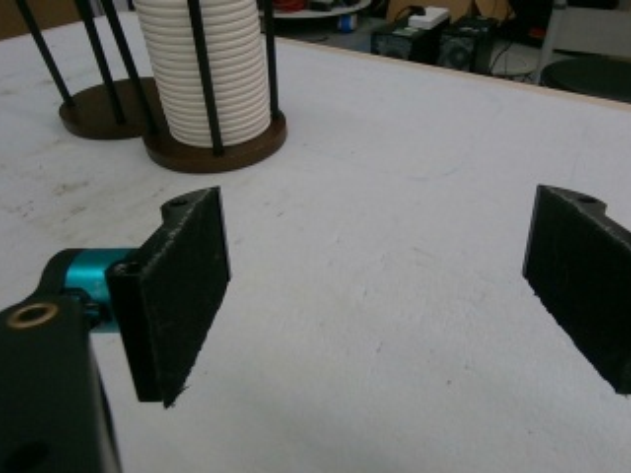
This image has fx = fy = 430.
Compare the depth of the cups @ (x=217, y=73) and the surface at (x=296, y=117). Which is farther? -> the surface at (x=296, y=117)
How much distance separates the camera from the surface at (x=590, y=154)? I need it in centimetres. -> 30.2 centimetres
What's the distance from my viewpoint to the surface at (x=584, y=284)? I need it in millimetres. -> 86 millimetres
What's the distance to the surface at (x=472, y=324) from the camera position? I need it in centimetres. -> 19.3 centimetres
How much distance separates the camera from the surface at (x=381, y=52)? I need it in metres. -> 1.607 metres
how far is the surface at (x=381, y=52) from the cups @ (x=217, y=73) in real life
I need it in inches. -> 58.7 inches
